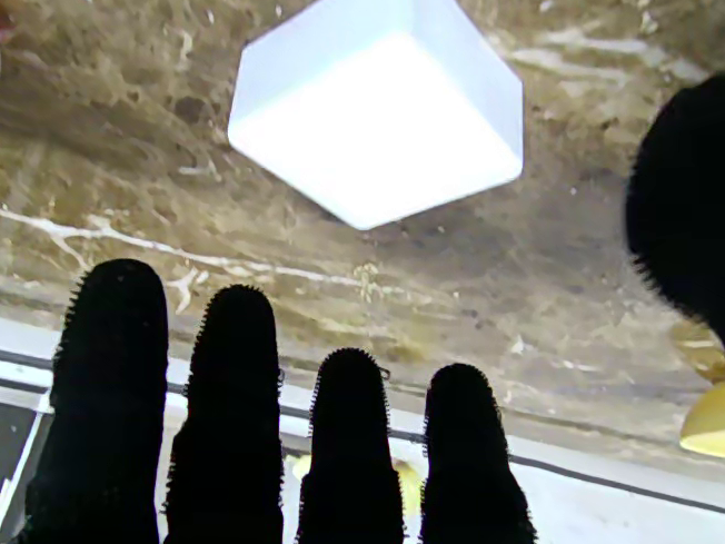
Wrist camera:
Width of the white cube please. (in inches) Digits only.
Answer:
2.5
